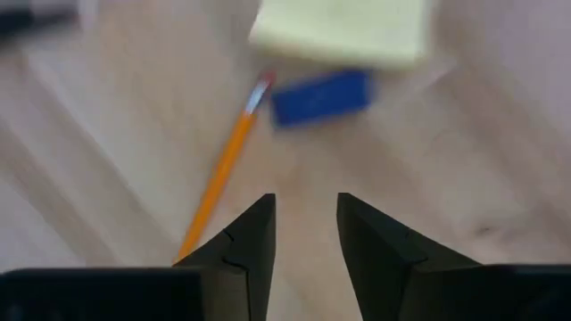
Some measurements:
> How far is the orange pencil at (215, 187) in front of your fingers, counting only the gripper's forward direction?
2.0 in.
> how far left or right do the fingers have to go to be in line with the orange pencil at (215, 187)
Left 1.9 in.
